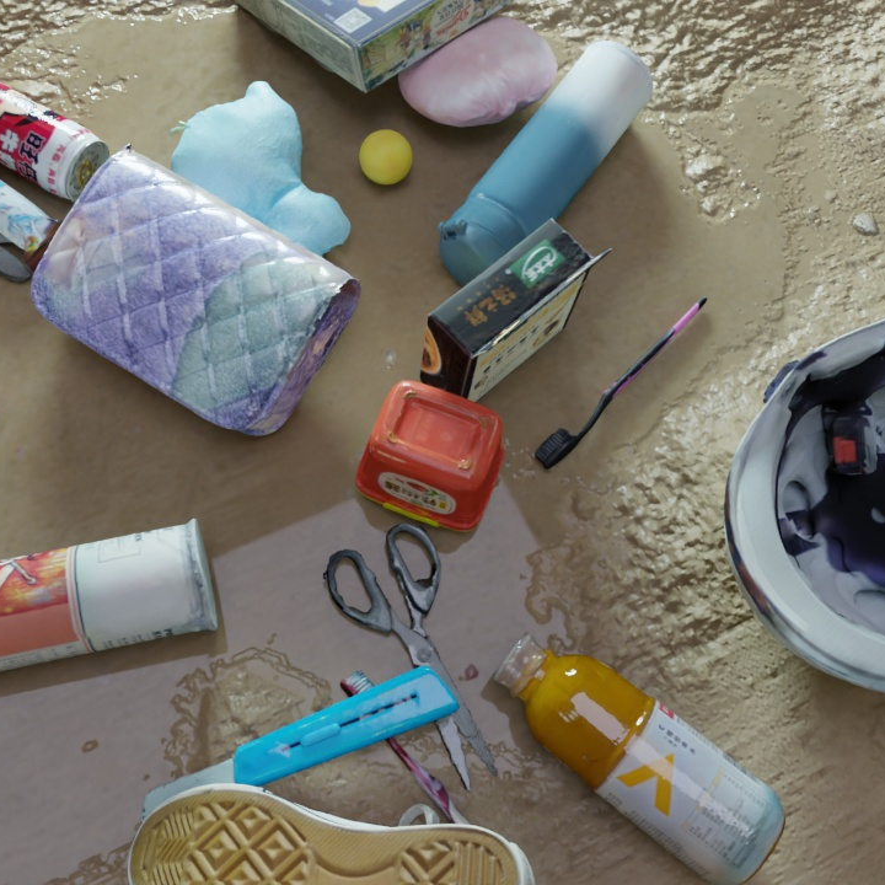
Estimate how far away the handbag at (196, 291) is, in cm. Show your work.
Edges: (63, 218), (318, 372)
True size across the view ≈ 20.3 cm
Apparent size = sqrt((318 - 63)^2 + (372 - 218)^2) = 298 px
Focal length ≈ 1130 px
Depth = focal length * true size / apparent size = 1130 * 20.3 / 298 = 77.0 cm
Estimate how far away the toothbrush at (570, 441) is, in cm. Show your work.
Edges: (706, 298), (539, 464)
True size across the view ≈ 17.0 cm
Apparent size = sqrt((706 - 539)^2 + (464 - 298)^2) = 235 px
Depth = focal length * true size / apparent size = 1130 * 17.0 / 235 = 81.7 cm
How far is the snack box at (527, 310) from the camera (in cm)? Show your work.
Edges: (422, 382), (582, 247)
True size across the view ≈ 14.1 cm
Apparent size = sqrt((582 - 422)^2 + (382 - 247)^2) = 209 px
Depth = focal length * true size / apparent size = 1130 * 14.1 / 209 = 76.2 cm
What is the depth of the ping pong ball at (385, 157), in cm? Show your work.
Edges: (385, 129), (385, 186)
True size across the view ≈ 4.3 cm
Apparent size = 186 - 129 = 57 px
Depth = focal length * true size / apparent size = 1130 * 4.3 / 57 = 85.2 cm
